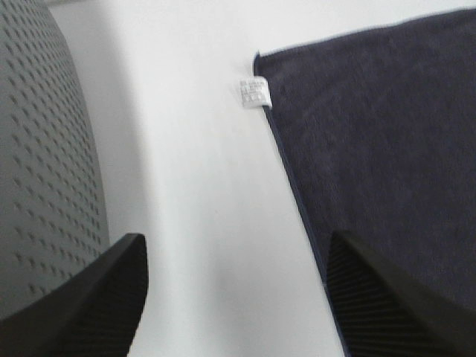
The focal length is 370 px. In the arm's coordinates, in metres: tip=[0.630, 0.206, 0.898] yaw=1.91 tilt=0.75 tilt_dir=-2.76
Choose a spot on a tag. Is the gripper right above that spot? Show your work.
Tag: pixel (255, 91)
Spot straight below the gripper: (240, 289)
Error right in the image ≈ 0.013 m
Error up in the image ≈ 0.173 m
Image right, in the arm's axes = (cos(yaw), sin(yaw)) = (cos(1.91), sin(1.91)) = (-0.333, 0.943)
Image up, in the arm's axes = (-sin(yaw), cos(yaw)) = (-0.943, -0.333)
Move = error right · image right + error up · image up = 0.013 · (-0.333, 0.943) + 0.173 · (-0.943, -0.333) = (-0.167, -0.045) m
New position = tip + move = (0.630, 0.206) + (-0.167, -0.045) = (0.463, 0.161) m
Distance to move = √((-0.167)² + (-0.045)²) = 0.173 m
Lined up (within 0.02 m)? 0.173 ≥ 0.02, so no
